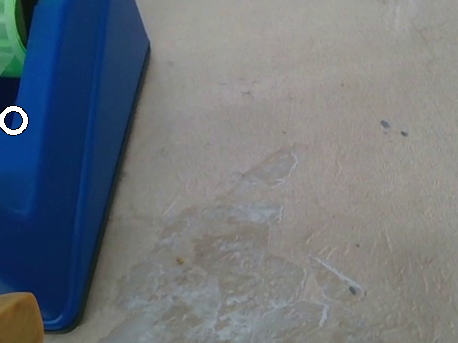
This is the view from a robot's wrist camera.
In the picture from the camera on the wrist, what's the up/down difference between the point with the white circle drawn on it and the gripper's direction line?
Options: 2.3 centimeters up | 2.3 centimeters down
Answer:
2.3 centimeters up
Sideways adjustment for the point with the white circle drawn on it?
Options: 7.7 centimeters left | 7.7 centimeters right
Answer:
7.7 centimeters left
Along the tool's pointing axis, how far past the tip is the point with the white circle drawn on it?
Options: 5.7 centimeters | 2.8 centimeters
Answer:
5.7 centimeters
